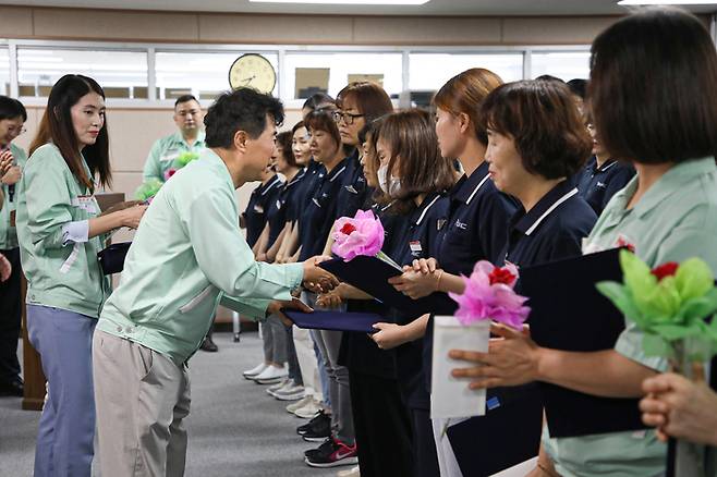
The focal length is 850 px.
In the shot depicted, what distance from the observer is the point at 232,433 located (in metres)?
4.62

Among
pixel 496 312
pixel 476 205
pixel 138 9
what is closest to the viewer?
pixel 496 312

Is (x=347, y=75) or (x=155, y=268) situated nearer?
(x=155, y=268)

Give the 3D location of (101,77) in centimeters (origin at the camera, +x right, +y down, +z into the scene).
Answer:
(-244, -153, 802)

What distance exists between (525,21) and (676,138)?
7503 millimetres

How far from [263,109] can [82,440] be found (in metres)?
1.41

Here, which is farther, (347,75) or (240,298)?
(347,75)

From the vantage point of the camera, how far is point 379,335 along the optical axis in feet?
8.18

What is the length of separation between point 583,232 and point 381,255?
684 mm

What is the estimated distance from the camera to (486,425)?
5.75 ft

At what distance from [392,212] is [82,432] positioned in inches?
54.9

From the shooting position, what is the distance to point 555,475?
4.93ft

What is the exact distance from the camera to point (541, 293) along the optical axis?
4.15ft

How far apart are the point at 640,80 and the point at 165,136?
697 centimetres

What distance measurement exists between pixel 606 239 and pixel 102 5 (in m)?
7.11

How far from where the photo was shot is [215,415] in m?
5.00

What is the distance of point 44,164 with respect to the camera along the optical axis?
314cm

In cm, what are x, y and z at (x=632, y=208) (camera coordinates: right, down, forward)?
(42, -5, 131)

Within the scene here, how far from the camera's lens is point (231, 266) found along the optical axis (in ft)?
7.88

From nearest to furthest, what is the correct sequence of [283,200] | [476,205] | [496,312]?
[496,312] → [476,205] → [283,200]

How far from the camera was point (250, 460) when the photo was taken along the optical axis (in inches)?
163

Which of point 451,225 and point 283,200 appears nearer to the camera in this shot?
point 451,225

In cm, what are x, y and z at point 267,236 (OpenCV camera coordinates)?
(-63, -1, 583)
